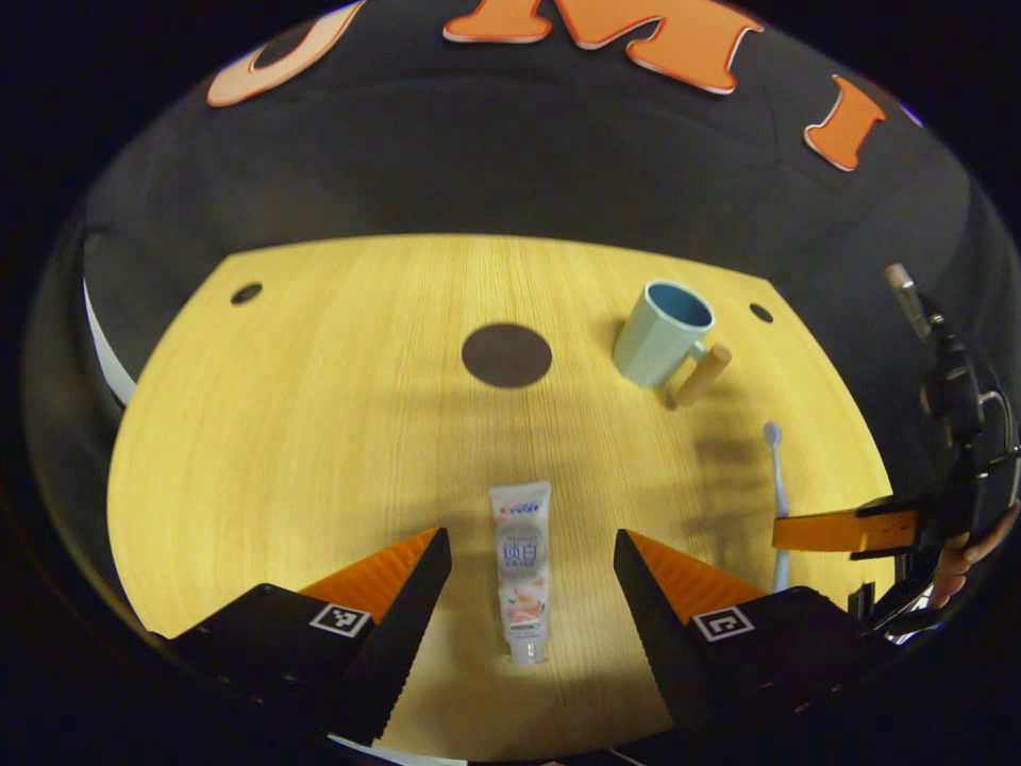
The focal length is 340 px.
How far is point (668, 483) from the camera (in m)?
0.263
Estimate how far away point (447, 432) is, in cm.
26.3
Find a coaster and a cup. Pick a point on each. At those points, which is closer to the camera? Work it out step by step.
Coaster: at (505, 354), depth ≈ 32.2 cm
Cup: at (658, 332), depth ≈ 27.0 cm
Compare the depths: 27.0 < 32.2
Closer: cup
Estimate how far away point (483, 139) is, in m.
0.306
